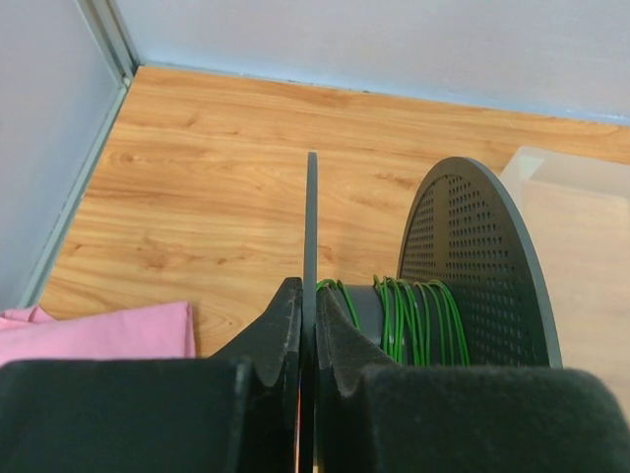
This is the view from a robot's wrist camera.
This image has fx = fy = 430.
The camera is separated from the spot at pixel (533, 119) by 561 mm.
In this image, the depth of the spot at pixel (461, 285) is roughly 163 mm.
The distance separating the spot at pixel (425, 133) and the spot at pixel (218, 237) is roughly 292 mm.
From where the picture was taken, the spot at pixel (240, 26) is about 530 mm away.
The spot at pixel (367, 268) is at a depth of 461 mm.
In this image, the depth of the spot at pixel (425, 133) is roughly 545 mm.
